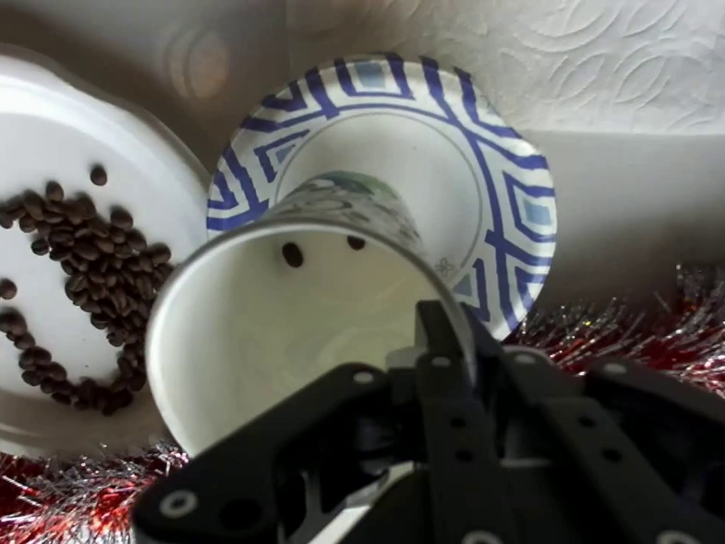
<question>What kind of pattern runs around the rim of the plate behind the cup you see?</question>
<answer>Blue geometric lines and diamonds</answer>
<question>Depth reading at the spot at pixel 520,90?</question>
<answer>About 9.4 inches.</answer>
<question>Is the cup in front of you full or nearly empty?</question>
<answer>The cup is nearly empty, with just a couple of dark beans visible inside.</answer>
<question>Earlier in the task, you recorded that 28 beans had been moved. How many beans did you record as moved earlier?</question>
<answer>I recorded that 28 beans had been moved.</answer>
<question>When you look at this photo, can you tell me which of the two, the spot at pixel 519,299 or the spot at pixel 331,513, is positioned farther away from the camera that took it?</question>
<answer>The spot at pixel 519,299.</answer>
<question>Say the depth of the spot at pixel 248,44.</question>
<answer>About 9.2 inches.</answer>
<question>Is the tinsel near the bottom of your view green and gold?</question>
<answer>No, it's red and silver.</answer>
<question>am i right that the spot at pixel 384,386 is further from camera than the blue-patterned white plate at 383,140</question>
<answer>Nope.</answer>
